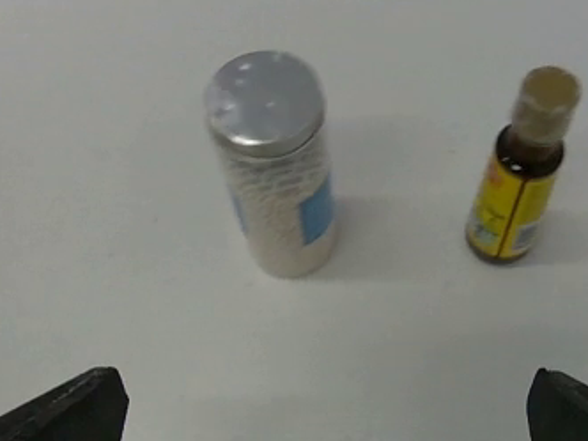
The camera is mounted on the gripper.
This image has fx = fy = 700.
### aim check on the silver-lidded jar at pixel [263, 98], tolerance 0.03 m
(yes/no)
no

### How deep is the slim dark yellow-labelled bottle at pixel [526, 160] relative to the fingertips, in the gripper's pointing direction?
about 0.199 m

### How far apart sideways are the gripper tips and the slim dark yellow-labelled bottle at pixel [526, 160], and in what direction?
0.103 m to the right

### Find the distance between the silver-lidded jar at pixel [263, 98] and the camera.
about 0.331 m

